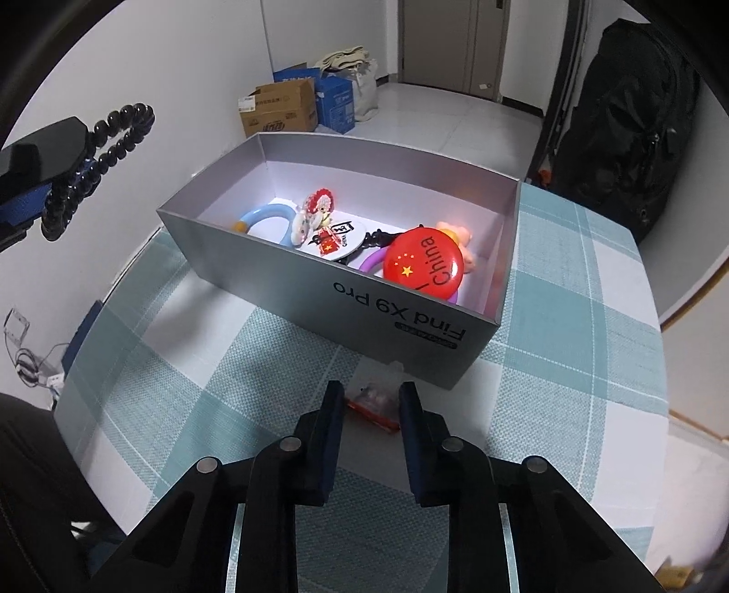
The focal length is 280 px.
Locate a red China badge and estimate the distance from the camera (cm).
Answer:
(424, 267), 13.9 cm

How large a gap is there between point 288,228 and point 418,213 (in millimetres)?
85

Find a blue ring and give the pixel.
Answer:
(264, 214)

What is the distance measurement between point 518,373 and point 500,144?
148.1 cm

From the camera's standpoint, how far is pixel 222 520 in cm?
5.2

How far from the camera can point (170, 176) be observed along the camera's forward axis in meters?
0.71

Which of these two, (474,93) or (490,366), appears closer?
(490,366)

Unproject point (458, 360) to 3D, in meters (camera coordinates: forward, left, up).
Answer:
(0.101, -0.032, -0.016)

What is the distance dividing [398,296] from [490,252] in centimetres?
10.2

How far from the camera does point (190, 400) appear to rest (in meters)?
0.13

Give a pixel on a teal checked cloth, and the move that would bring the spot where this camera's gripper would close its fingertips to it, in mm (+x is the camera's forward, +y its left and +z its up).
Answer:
[228,365], offset (9, 80, 10)

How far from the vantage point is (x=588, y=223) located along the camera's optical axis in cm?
19.8

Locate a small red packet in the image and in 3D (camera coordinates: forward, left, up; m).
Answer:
(372, 406), at (0.121, 0.000, -0.040)

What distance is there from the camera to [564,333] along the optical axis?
0.467 ft

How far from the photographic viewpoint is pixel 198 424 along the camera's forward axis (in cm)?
12.0

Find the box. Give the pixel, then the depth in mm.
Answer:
(365, 297), 95 mm

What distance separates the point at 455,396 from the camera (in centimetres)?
12.8

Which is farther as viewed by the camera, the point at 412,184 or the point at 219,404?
the point at 412,184

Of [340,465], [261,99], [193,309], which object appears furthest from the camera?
[261,99]

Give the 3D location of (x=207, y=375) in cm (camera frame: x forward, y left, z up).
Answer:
(13.4, 9.2, -3.3)

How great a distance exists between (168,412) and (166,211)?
4.43 inches

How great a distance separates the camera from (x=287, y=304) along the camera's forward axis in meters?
0.13
